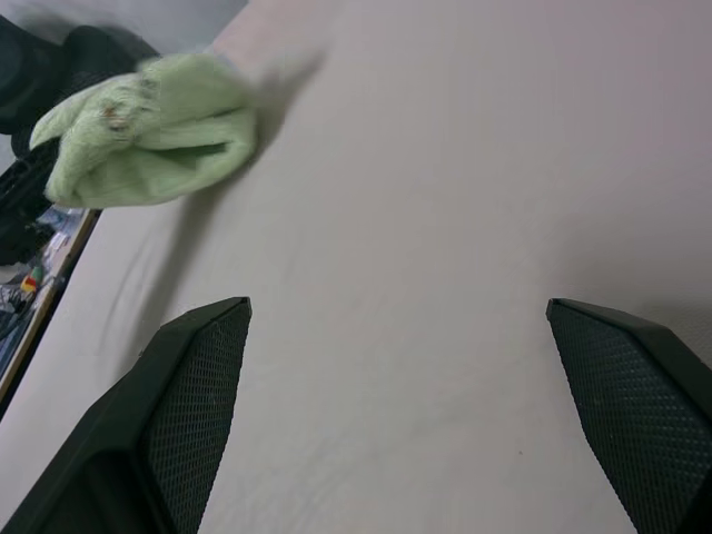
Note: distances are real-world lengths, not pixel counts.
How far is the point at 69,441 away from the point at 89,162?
0.278 metres

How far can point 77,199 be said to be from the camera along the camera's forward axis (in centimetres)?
29.5

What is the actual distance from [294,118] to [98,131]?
0.431 feet

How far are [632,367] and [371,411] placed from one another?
113mm

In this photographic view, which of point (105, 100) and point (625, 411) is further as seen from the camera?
point (105, 100)

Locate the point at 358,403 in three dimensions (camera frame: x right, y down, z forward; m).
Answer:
(0.003, 0.054, 0.176)

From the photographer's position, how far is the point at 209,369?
0.254 feet

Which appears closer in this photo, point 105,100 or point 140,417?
point 140,417

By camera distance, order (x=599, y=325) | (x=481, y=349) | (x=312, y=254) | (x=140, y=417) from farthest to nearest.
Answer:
(x=312, y=254) → (x=481, y=349) → (x=599, y=325) → (x=140, y=417)

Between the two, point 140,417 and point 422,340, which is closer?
point 140,417

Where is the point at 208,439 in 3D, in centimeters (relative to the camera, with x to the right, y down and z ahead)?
(-2.4, 3.0, 7.5)

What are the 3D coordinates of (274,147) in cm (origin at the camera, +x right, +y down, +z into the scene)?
(-5.8, -9.1, 33.3)

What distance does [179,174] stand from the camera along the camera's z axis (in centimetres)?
31.6

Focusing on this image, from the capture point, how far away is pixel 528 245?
14.9 centimetres

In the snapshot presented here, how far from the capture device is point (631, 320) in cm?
7.8

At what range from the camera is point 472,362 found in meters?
0.146

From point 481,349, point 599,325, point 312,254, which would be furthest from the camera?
point 312,254

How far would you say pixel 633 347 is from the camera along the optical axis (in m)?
0.071

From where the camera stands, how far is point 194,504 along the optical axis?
0.070 meters

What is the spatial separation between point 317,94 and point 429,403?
24.4 cm

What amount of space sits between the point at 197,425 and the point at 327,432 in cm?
12.2

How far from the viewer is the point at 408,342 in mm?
169

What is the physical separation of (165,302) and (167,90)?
0.175 metres
